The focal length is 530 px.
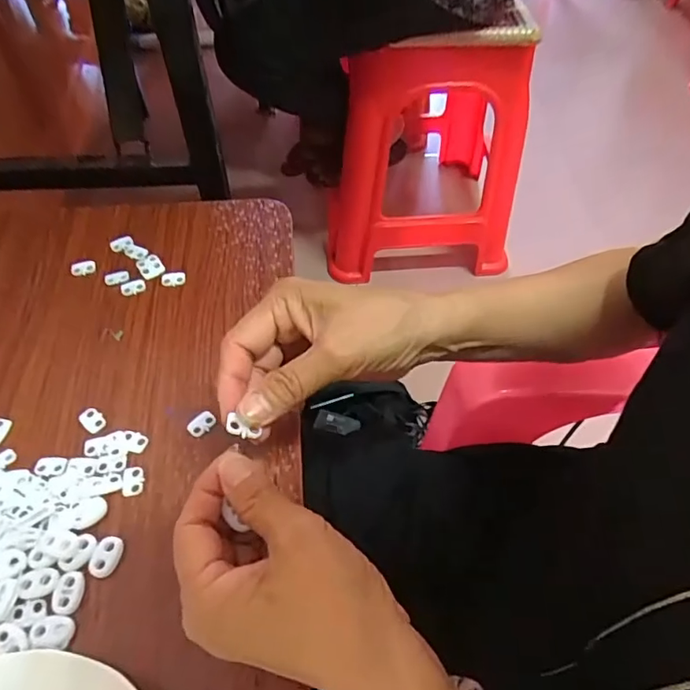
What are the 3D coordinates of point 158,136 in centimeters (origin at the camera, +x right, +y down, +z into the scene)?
(-19.8, -22.2, 55.9)

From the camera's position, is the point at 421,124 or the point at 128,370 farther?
the point at 421,124

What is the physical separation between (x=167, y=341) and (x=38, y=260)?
14.7cm

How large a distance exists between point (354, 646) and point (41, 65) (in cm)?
179.1

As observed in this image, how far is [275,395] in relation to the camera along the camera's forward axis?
271mm

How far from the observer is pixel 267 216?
48.7 centimetres

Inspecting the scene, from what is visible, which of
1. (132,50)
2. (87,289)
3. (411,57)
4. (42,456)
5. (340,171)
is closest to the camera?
(42,456)

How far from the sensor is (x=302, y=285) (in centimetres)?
28.9

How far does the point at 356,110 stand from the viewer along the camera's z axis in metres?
0.928

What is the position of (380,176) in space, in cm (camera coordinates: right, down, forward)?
(6.8, -33.0, 102.6)

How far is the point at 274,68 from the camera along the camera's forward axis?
881mm

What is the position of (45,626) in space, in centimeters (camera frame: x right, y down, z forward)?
(-16.3, 15.3, 28.6)

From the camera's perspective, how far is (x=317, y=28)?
0.808 m

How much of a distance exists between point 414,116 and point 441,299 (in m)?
1.115

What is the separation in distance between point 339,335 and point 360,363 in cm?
1.8

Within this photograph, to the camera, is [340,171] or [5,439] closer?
[5,439]

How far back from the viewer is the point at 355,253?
109.7 cm

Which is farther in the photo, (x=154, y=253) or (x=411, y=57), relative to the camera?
(x=411, y=57)

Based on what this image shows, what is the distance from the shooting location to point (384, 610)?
20.7cm

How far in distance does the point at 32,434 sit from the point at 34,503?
0.053m

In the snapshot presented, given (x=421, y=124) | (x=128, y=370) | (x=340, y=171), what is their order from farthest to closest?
(x=421, y=124) > (x=340, y=171) > (x=128, y=370)

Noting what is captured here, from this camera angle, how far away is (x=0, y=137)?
126.5 cm

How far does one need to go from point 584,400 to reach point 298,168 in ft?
3.097
